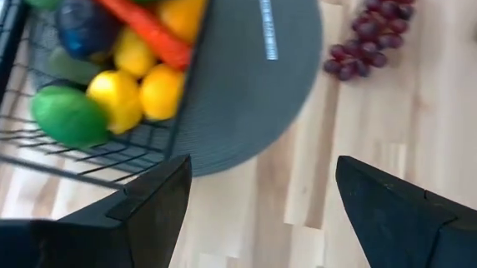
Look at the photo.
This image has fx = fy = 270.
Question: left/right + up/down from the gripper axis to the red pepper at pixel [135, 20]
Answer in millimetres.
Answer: Move 119 millimetres left and 59 millimetres up.

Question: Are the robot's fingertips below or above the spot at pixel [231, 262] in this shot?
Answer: In the shot, the robot's fingertips are above the spot at pixel [231, 262].

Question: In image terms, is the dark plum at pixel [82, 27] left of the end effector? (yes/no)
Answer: Yes

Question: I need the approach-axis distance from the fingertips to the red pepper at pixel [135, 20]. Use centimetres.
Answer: 18.7 centimetres.

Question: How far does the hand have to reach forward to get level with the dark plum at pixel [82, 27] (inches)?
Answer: Approx. 6.4 inches.

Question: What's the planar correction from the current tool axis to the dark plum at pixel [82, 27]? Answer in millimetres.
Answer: The gripper should go 159 millimetres left and 53 millimetres up.

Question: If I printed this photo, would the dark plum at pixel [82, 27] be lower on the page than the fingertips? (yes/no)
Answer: No.

